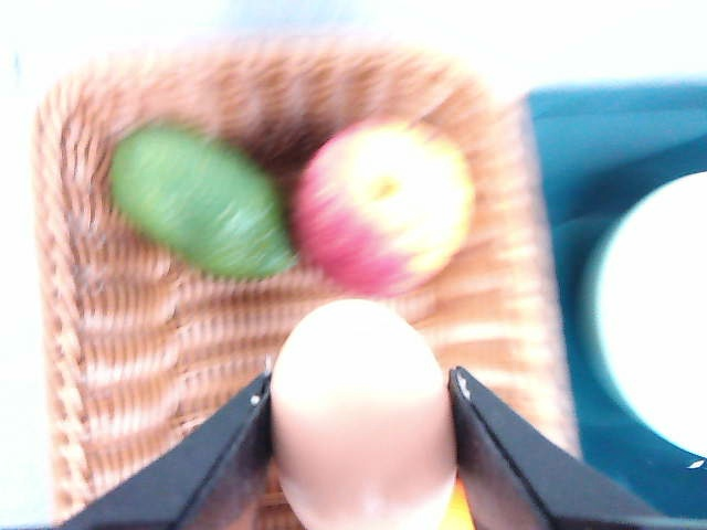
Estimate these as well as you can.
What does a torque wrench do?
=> A torque wrench tightens a bolt or nut to a chosen torque.
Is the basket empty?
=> No, the basket has a few items in it, with some space left.
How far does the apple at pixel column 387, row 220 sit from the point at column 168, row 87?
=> Measured in 3D, the distance from the point at column 168, row 87 to the apple at pixel column 387, row 220 is 0.112 m.
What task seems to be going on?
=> The gripper seems to be moving a pale, rounded object into or out of a wicker basket.
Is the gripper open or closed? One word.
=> Closed
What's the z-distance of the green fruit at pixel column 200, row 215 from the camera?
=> The picture puts the green fruit at pixel column 200, row 215 at a depth of 0.208 m.
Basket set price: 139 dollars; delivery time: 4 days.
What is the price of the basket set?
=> The basket set costs 139 dollars.
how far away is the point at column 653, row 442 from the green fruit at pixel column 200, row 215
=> A string stretched from the green fruit at pixel column 200, row 215 to the point at column 653, row 442 would measure 0.270 m.
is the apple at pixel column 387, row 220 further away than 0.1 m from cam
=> yes
